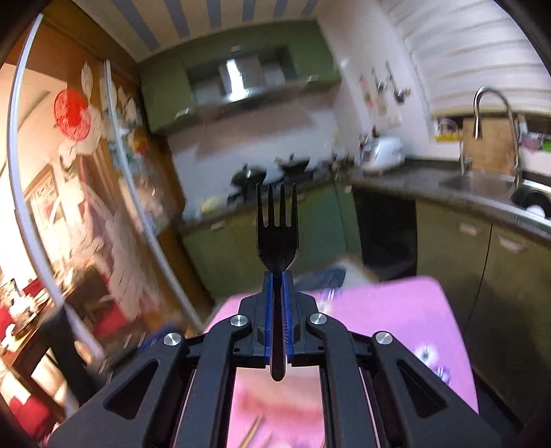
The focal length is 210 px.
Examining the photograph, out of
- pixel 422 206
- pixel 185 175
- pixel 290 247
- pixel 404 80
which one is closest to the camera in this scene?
pixel 290 247

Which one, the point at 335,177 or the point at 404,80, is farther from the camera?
the point at 335,177

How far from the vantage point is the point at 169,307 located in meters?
1.07

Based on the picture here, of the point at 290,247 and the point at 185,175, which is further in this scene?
the point at 185,175

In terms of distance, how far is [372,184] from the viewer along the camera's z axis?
42.81 inches

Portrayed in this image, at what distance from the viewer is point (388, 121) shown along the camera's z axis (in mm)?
1365

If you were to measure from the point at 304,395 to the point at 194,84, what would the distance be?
240.6 centimetres

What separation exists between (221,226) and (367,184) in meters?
1.07

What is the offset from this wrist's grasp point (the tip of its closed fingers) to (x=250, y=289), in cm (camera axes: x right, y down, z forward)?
(-20.5, 50.3, 166.6)

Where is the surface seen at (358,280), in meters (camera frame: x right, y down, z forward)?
(0.689, 0.425, 1.597)

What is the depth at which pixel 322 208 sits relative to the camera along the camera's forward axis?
5.483ft

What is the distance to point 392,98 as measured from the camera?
119.9cm

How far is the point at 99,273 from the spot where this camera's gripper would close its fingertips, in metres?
0.81

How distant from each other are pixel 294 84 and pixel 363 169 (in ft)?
2.89

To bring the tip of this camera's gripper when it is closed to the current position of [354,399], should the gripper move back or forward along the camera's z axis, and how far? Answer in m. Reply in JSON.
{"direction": "back", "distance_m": 0.090}

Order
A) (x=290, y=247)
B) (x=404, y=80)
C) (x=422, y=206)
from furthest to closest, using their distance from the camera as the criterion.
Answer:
1. (x=404, y=80)
2. (x=422, y=206)
3. (x=290, y=247)

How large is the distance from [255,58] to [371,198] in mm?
1569

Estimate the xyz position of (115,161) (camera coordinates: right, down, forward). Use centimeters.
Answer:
(-87.6, -36.8, 89.1)

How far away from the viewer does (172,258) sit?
53.61 inches

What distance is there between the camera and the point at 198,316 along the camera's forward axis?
4.566ft

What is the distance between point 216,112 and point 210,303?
5.489ft

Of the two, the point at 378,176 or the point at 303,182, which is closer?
the point at 378,176

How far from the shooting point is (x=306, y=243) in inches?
68.56

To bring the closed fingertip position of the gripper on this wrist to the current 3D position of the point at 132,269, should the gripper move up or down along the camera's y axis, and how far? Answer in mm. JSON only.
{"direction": "down", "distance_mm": 163}

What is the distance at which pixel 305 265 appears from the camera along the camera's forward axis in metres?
1.81

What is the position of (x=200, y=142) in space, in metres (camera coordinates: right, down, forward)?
(-0.721, -0.840, 1.884)

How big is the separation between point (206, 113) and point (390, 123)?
1.50 metres
